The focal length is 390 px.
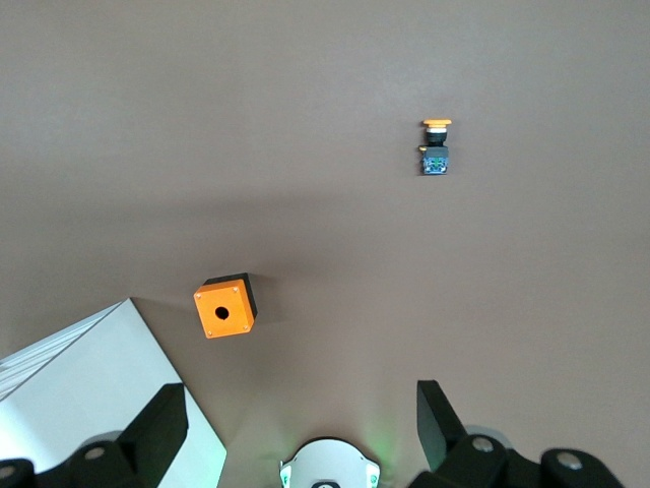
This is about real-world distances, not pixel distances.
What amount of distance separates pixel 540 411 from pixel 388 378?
28.4 centimetres

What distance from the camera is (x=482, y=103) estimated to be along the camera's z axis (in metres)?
0.563

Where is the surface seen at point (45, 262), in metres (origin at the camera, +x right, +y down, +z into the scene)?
(-0.477, 0.029, 0.657)

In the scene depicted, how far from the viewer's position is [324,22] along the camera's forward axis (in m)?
0.542

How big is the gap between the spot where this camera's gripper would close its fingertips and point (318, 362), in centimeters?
54.8

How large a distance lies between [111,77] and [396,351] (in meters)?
0.622

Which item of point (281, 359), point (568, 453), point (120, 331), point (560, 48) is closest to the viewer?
point (568, 453)

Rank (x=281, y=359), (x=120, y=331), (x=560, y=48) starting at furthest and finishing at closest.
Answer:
1. (x=281, y=359)
2. (x=120, y=331)
3. (x=560, y=48)

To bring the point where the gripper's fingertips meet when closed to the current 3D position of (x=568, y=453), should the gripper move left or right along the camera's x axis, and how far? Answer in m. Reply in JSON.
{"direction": "right", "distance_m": 0.070}

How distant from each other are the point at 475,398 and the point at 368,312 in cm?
25.7

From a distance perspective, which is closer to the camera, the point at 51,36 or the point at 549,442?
the point at 51,36

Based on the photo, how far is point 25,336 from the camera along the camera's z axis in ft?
2.286

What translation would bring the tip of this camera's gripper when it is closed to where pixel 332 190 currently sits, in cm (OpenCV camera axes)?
(1.9, -14.4, 44.3)

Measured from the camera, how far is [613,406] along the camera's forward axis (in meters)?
0.693

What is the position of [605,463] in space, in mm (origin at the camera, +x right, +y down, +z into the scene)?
(519, 405, 727)

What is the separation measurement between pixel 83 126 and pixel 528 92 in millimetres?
660

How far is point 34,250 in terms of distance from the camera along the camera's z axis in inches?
25.66

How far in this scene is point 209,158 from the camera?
60.0 centimetres

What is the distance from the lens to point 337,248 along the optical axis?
0.632m

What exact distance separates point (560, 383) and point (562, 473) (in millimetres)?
717

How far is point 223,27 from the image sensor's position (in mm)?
548

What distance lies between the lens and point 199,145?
595 millimetres

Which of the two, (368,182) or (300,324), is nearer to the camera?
(368,182)

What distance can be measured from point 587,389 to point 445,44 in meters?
0.627

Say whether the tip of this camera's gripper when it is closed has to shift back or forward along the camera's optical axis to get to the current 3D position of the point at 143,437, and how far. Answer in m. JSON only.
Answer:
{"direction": "back", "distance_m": 0.049}

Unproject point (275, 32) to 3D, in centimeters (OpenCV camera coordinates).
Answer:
(-7.3, -29.9, 54.7)

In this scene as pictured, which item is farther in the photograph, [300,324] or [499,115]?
[300,324]
